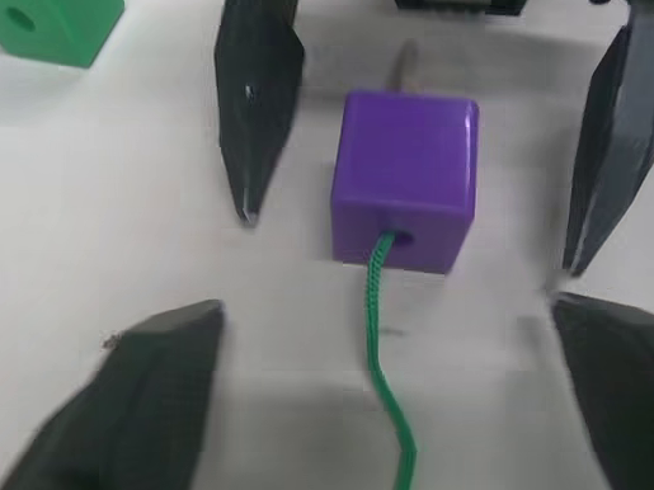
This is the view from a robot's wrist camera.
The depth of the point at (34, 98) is 6.0 inches.
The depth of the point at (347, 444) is 4.0 inches.
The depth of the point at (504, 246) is 4.8 inches.
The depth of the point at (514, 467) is 3.8 inches.
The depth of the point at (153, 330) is 3.0 inches.
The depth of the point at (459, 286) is 4.6 inches.
